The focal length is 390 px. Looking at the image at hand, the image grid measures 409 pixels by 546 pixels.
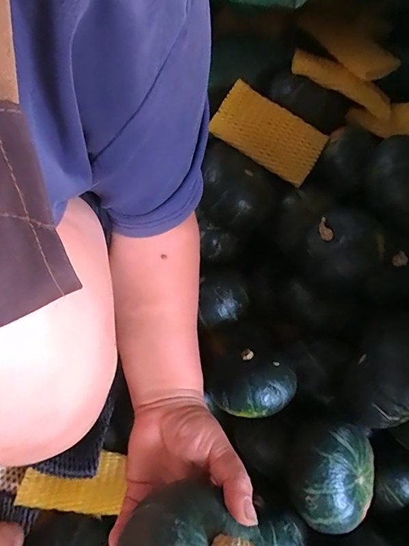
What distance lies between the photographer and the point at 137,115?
0.18 metres

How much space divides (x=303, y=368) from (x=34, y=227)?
0.41m

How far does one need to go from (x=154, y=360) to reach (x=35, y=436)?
0.390 feet

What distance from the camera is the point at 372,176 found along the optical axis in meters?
0.46

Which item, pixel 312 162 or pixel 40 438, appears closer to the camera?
pixel 40 438

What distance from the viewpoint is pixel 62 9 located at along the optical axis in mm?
130

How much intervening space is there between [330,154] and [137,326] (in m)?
0.34

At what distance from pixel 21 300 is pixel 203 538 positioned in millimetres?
184

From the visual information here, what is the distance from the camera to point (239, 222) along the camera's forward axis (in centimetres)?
50.2

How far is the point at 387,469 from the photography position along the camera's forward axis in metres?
0.41

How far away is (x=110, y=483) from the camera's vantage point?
42.7 cm

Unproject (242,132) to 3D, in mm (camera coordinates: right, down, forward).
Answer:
(49, -180, 502)

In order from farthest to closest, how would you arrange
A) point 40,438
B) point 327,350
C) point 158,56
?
point 327,350 > point 40,438 > point 158,56

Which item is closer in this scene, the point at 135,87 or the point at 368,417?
the point at 135,87

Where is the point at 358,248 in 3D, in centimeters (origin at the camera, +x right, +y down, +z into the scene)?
(16.7, -2.7, 42.2)

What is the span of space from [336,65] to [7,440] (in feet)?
1.75

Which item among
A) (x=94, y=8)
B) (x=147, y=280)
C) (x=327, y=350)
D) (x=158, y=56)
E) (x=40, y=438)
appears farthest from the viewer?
(x=327, y=350)

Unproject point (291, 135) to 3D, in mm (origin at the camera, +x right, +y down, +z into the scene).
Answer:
(110, -174, 494)

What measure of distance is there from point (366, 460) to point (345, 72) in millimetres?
453

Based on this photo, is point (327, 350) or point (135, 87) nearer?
point (135, 87)

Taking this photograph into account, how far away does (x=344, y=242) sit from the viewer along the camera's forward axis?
0.43 m

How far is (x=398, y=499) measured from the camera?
1.337 ft

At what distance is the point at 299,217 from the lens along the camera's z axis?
0.49m
